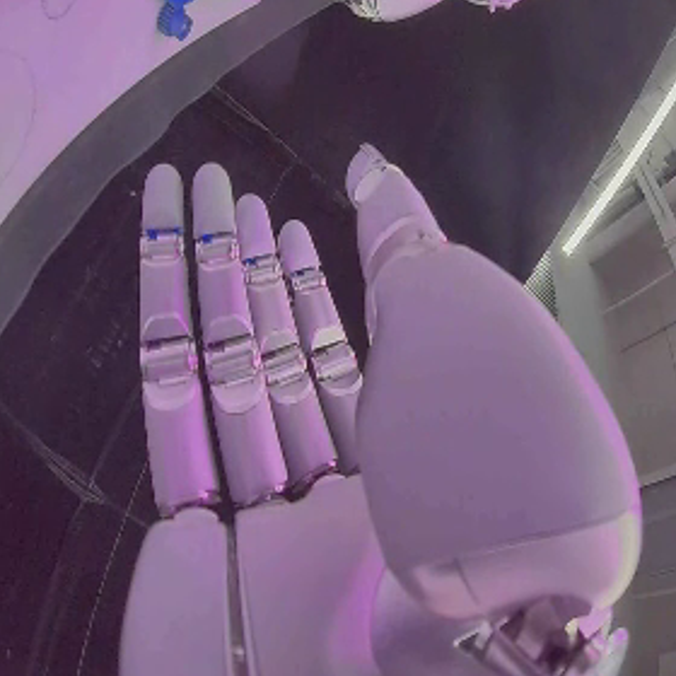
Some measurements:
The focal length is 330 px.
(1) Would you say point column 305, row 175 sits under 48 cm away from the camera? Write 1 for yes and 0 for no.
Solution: 0
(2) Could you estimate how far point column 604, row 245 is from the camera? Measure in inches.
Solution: 83.7 in
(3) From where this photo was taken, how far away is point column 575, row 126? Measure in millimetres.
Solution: 763 mm
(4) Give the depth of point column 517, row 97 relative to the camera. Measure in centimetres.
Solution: 75.5 cm
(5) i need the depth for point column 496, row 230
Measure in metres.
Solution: 1.070 m
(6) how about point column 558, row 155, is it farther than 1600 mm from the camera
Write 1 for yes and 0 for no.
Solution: 0
